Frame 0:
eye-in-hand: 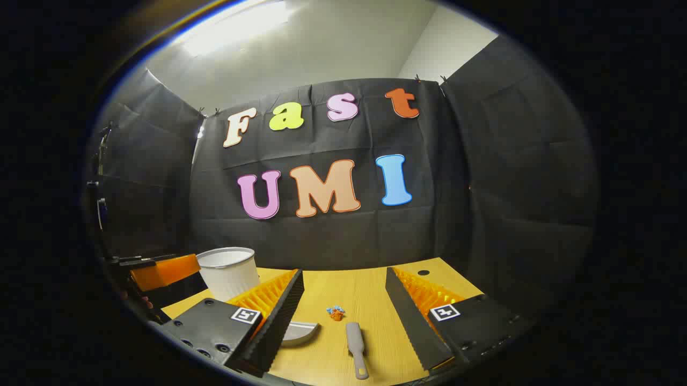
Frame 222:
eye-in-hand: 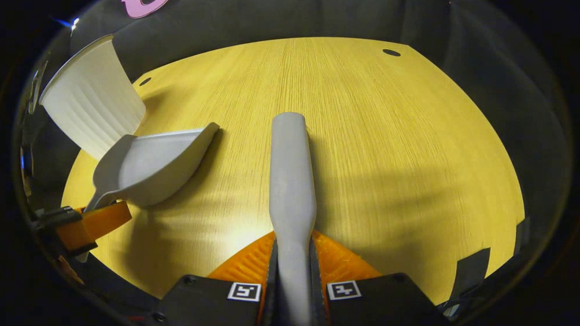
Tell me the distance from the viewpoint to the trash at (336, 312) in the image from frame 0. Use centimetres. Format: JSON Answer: {"estimate_cm": 45.7}
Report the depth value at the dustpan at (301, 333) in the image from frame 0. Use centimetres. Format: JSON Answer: {"estimate_cm": 35.8}
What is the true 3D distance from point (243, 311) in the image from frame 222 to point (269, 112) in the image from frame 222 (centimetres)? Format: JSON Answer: {"estimate_cm": 24.5}
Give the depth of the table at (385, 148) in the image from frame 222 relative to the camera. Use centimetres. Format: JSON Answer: {"estimate_cm": 20.3}
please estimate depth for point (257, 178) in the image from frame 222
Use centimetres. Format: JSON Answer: {"estimate_cm": 19.5}
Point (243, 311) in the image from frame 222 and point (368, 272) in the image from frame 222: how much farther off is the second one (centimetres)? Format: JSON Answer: {"estimate_cm": 3.1}
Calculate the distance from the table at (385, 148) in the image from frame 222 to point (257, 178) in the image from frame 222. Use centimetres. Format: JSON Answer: {"estimate_cm": 15.0}
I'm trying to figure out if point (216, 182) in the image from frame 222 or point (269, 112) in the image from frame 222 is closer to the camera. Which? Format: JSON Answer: {"estimate": "point (216, 182) in the image from frame 222"}
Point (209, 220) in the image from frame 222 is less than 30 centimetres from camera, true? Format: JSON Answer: {"estimate": true}
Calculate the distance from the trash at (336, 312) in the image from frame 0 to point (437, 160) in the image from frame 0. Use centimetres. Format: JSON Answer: {"estimate_cm": 93.3}
